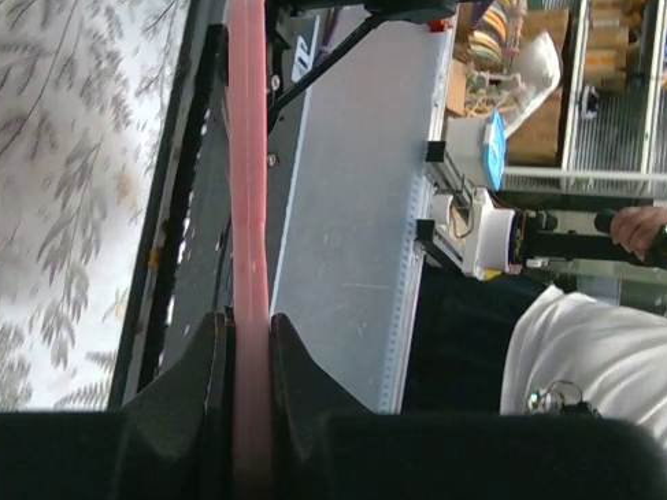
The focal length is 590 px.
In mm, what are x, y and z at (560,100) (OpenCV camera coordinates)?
(1314, -875, 3616)

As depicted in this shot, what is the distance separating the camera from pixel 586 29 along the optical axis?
11.771 feet

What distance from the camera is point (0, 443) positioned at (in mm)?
31

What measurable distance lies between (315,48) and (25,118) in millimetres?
287

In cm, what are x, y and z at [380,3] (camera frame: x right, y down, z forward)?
(2.7, -14.7, 35.5)

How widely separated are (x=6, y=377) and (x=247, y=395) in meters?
0.181

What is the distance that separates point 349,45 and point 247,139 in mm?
246

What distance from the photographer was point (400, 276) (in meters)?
0.775

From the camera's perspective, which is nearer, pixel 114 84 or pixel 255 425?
pixel 255 425

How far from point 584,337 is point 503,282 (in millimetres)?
160

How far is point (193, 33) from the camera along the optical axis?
33.4 cm

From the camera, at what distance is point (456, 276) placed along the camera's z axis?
3.538ft

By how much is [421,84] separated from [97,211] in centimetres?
58.3

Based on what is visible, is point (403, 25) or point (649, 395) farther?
point (649, 395)

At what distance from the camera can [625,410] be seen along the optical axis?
0.979m

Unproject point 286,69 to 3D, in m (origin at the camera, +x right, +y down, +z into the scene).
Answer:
(-0.034, -0.129, 0.418)

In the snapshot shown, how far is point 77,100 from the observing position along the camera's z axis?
25.5 centimetres

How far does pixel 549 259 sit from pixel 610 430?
112.4cm

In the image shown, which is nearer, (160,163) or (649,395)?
(160,163)

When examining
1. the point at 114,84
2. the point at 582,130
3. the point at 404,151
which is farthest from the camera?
the point at 582,130

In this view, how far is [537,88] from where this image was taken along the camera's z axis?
122.37 inches

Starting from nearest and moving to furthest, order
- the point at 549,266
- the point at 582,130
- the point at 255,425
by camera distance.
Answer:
the point at 255,425
the point at 549,266
the point at 582,130

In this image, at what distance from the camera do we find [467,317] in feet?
3.617
